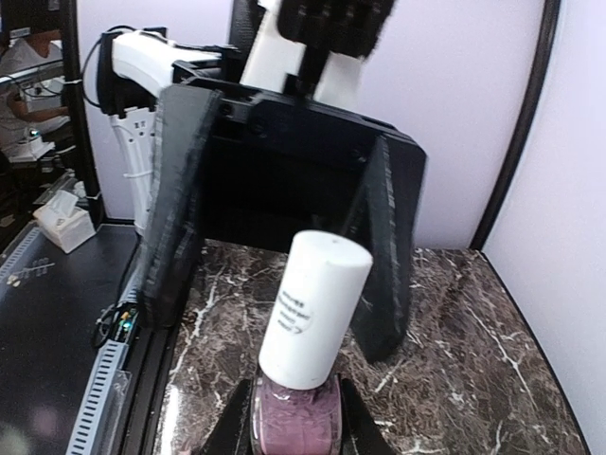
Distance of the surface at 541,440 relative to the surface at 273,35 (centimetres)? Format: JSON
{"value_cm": 65}
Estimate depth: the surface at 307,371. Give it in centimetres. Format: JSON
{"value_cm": 6}
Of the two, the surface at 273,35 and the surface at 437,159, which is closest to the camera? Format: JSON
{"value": "surface at 273,35"}
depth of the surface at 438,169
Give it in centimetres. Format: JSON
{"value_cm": 71}
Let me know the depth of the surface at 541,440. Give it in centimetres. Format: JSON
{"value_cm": 35}
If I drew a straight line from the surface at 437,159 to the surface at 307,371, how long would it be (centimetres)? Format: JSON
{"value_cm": 74}
